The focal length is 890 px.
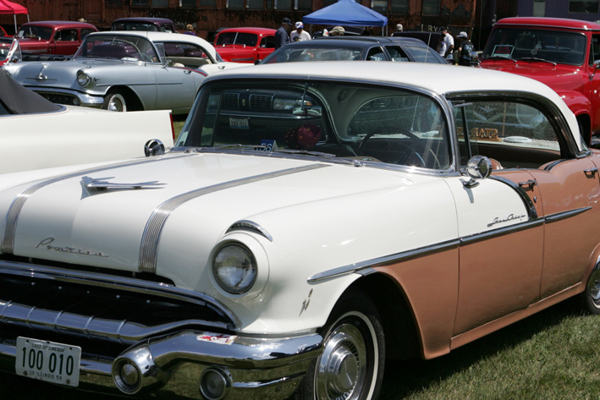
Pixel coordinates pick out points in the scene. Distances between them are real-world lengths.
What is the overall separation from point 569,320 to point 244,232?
2.74 meters

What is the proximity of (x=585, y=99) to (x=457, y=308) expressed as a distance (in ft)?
25.0

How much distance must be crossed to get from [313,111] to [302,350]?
155 centimetres

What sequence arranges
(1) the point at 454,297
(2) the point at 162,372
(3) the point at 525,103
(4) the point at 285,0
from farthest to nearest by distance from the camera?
(4) the point at 285,0, (3) the point at 525,103, (1) the point at 454,297, (2) the point at 162,372

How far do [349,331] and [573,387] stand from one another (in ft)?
4.43

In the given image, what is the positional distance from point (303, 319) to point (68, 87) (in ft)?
31.7

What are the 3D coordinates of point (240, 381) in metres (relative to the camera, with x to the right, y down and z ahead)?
(-0.19, 0.59, 2.87)

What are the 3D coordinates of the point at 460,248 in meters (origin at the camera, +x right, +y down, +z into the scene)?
(0.68, 0.20, 3.76)

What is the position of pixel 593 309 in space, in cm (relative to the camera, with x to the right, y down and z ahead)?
(169, 63, 515)

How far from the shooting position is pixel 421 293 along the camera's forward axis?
356 cm

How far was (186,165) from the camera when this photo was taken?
397cm

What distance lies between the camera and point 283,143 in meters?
4.22

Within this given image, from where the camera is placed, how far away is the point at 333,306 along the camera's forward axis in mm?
3110

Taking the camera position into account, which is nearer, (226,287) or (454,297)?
(226,287)

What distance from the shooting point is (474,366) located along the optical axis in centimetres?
429

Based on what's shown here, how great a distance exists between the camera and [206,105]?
4.52m

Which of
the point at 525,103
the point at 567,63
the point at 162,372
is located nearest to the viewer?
the point at 162,372

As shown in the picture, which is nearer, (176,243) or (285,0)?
(176,243)

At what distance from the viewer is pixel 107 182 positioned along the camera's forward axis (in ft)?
11.4

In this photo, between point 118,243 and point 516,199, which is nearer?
point 118,243

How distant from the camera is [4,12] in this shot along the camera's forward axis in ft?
87.2

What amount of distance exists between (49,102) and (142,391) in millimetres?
4252

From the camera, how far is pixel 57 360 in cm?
310
